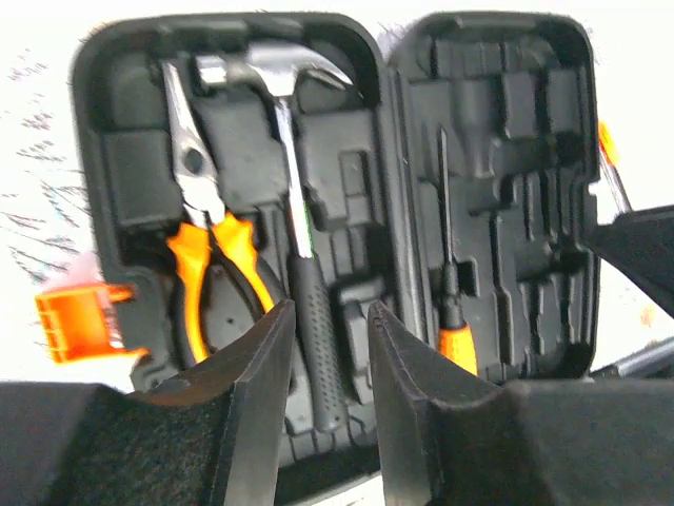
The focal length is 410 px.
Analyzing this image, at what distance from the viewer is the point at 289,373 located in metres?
0.132

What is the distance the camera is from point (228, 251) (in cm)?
20.1

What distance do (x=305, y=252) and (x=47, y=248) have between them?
0.403 feet

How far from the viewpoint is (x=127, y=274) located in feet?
0.586

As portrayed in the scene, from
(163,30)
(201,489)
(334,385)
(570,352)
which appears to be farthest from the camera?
(570,352)

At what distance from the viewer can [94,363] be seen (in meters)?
0.207

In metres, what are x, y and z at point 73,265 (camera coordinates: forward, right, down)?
(0.197, -0.130, 0.003)

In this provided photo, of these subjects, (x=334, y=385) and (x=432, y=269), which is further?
(x=432, y=269)

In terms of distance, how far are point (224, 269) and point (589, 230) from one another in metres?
0.238

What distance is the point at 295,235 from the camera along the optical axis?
0.688 ft

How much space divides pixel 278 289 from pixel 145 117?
105mm

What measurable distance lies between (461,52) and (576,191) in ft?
0.392

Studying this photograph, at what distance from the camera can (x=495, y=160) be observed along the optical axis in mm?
255

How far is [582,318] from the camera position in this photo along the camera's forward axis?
295 mm

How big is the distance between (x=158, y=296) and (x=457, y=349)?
0.580ft

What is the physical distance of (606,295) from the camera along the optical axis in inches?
13.74

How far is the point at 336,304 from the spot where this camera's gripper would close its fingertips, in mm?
78

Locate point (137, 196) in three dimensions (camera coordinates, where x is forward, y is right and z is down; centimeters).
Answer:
(18.2, -9.1, -2.8)

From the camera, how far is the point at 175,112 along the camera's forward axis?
185 mm

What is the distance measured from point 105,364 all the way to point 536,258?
0.265m

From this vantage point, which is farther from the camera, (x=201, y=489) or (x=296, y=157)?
(x=296, y=157)

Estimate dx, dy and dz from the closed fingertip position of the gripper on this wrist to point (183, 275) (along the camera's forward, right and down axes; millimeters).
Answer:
(46, -71, -10)

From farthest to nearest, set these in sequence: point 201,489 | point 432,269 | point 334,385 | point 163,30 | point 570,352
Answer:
point 570,352, point 432,269, point 334,385, point 163,30, point 201,489

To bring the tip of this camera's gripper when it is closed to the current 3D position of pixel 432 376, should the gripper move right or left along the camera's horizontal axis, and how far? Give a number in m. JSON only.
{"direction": "right", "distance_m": 0.022}

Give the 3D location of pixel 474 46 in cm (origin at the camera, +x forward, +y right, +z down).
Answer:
(23.6, 7.9, -12.3)

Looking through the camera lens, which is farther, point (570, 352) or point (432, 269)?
point (570, 352)

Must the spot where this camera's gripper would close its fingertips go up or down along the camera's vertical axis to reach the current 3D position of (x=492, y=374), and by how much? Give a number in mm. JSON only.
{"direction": "down", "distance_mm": 60}
